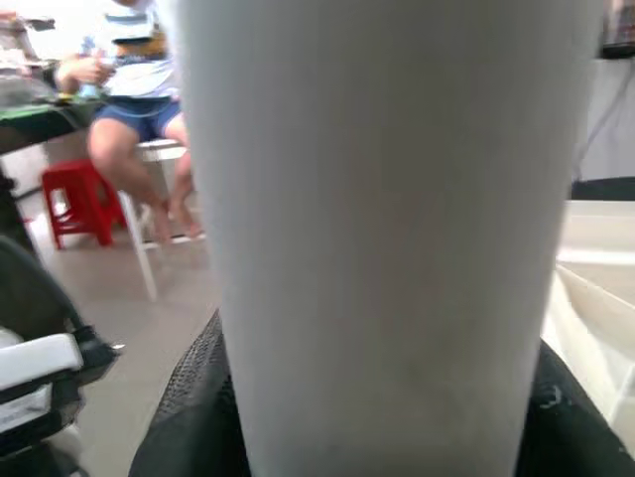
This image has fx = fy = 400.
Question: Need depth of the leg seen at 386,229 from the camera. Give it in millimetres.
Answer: 49 mm

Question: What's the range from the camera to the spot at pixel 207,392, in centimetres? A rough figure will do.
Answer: 6 cm

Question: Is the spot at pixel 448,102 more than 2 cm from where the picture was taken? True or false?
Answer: true

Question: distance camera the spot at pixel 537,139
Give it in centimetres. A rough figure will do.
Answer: 5 cm

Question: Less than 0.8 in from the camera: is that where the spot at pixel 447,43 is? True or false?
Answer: false

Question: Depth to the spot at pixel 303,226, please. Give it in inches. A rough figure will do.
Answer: 2 in

